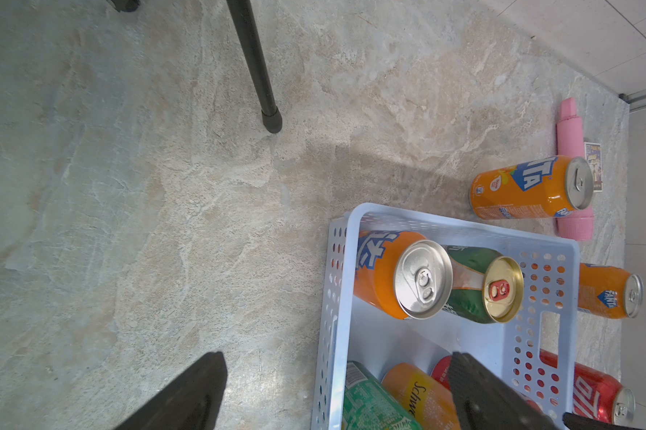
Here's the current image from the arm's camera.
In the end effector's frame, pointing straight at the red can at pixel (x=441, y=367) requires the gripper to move down.
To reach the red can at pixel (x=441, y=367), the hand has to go right.
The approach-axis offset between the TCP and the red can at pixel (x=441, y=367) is 140 millimetres.
